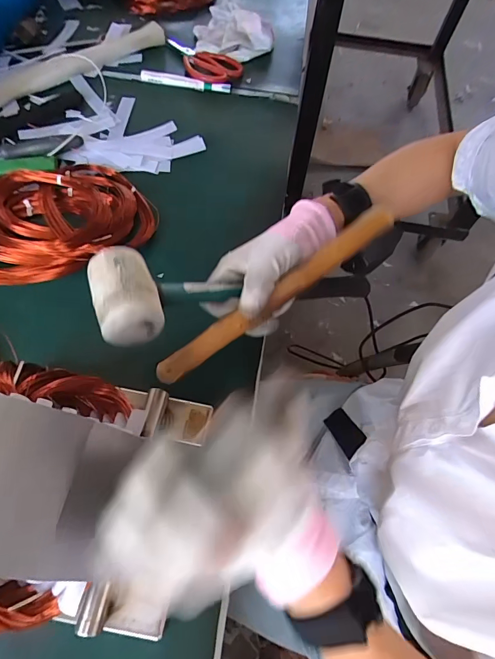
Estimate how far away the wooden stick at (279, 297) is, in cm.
33.3
